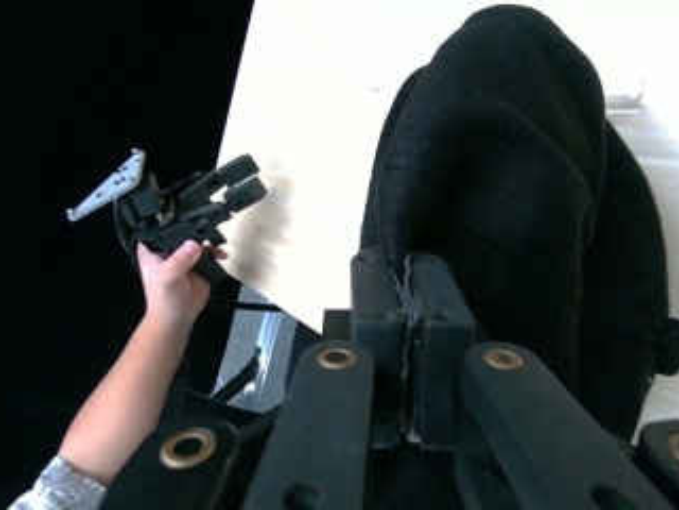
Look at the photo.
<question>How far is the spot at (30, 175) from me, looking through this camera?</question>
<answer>Seen from the camera, the spot at (30, 175) lies at a depth of 1.118 m.</answer>
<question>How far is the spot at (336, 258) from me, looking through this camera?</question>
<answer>Seen from the camera, the spot at (336, 258) lies at a depth of 0.446 m.</answer>
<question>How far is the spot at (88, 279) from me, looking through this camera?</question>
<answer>Seen from the camera, the spot at (88, 279) lies at a depth of 1.271 m.</answer>
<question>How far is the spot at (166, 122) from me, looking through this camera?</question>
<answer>Seen from the camera, the spot at (166, 122) lies at a depth of 1.269 m.</answer>
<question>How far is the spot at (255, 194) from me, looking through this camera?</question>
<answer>Seen from the camera, the spot at (255, 194) lies at a depth of 0.462 m.</answer>
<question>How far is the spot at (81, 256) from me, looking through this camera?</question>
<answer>Seen from the camera, the spot at (81, 256) lies at a depth of 1.242 m.</answer>
